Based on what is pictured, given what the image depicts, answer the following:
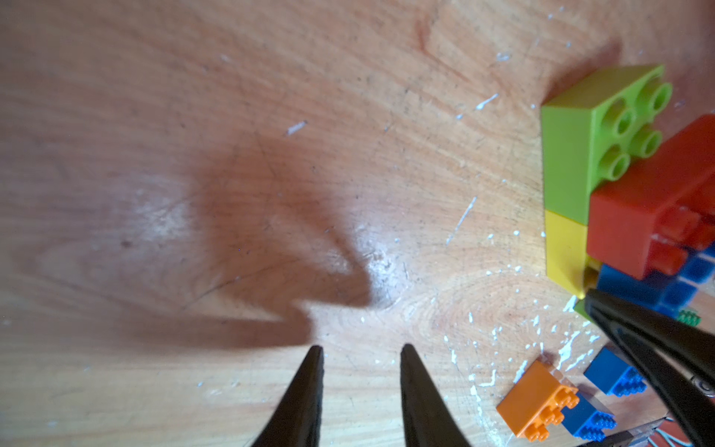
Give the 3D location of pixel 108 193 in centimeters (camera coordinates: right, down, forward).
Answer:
(-6.3, -0.5, 6.2)

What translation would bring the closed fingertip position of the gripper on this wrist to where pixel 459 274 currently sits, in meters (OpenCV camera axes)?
(0.047, -0.025, 0.024)

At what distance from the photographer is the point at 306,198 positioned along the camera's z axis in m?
0.080

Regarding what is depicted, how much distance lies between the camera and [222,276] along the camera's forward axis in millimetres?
80

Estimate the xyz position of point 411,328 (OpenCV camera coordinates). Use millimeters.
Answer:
(25, 51, 122)

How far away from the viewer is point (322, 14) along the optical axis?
0.063m

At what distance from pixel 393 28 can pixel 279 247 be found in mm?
70

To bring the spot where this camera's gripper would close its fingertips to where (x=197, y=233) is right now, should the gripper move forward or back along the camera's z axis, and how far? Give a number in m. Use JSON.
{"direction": "back", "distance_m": 0.023}

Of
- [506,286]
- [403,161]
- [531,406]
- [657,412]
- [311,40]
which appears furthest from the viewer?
[657,412]

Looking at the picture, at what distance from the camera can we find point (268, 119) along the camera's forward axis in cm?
6.8

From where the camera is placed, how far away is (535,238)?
13.0cm

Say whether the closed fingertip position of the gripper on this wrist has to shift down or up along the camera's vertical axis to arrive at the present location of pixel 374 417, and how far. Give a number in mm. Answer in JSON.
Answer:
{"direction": "down", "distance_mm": 55}

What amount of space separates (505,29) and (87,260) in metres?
0.138

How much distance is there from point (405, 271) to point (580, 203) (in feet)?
0.257

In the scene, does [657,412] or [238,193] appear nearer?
[238,193]

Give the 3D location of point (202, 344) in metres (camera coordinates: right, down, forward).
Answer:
(-0.055, 0.041, 0.087)

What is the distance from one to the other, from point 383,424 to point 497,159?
148 mm

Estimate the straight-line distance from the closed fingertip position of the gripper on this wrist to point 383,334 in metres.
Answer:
0.024

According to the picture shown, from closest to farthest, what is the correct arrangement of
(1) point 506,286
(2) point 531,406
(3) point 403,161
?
1. (3) point 403,161
2. (1) point 506,286
3. (2) point 531,406

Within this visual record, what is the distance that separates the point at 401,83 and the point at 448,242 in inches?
2.50

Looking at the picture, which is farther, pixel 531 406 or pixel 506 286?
pixel 531 406

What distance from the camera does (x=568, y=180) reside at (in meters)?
0.104

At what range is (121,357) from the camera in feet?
0.258

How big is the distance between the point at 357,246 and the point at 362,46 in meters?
0.059

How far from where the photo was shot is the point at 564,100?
0.309ft

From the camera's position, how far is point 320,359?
0.089m
